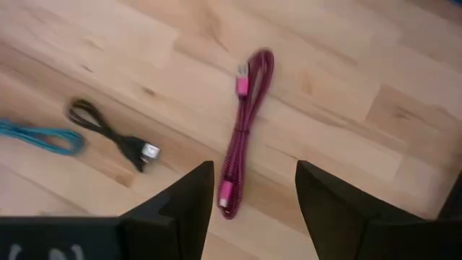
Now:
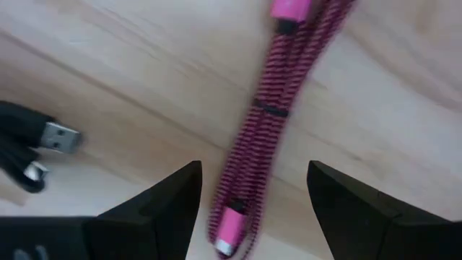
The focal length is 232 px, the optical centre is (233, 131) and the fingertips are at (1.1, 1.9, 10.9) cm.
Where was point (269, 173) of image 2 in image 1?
[245, 165]
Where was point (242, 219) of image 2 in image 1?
[232, 186]
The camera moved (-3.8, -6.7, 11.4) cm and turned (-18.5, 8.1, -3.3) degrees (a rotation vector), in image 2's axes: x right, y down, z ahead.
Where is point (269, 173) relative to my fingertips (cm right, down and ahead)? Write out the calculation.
Match in image 1: (245, 165)
Lens distortion: small
With the camera's turn undone = (245, 165) rotated by (18.5, -8.1, 3.3) degrees = (212, 89)
Parallax in y = 89 - 173 = -84 px
Pixels from centre = 89 - 131 = -42 px
Depth = (focal length × move down - pixels from centre × move ahead) / parallax = (232 × (-6.7) - (-42) × 11.4) / (-84) = (-1554.4 - (-478.8)) / (-84) = -1075.6 / (-84) = 12.8 cm
Right of the camera = (x - centre x) × depth / focal length = (269 - 233) × 12.8 / 232 = 2.0 cm
Down from the camera = (y - centre y) × depth / focal length = (173 - 131) × 12.8 / 232 = 2.3 cm
From the fingertips = (right, down, depth) - fingertips = (2.0, 2.3, 12.8) - (1.1, 1.9, 10.9) = (0.9, 0.4, 1.9) cm
Between the fingers? no
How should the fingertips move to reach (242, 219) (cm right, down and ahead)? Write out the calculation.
Match in image 1: (232, 186)
Lens distortion: small
With the camera's turn undone = (232, 186) rotated by (18.5, -8.1, 3.3) degrees = (198, 109)
Parallax in y = 109 - 219 = -110 px
Pixels from centre = 109 - 131 = -22 px
Depth = (focal length × move down - pixels from centre × move ahead) / parallax = (232 × (-6.7) - (-22) × 11.4) / (-110) = (-1554.4 - (-250.8)) / (-110) = -1303.6 / (-110) = 11.9 cm
Right of the camera = (x - centre x) × depth / focal length = (242 - 233) × 11.9 / 232 = 0.5 cm
Down from the camera = (y - centre y) × depth / focal length = (219 - 131) × 11.9 / 232 = 4.5 cm
From the fingertips = (right, down, depth) - fingertips = (0.5, 4.5, 11.9) - (1.1, 1.9, 10.9) = (-0.6, 2.6, 1.0) cm
Between the fingers? no
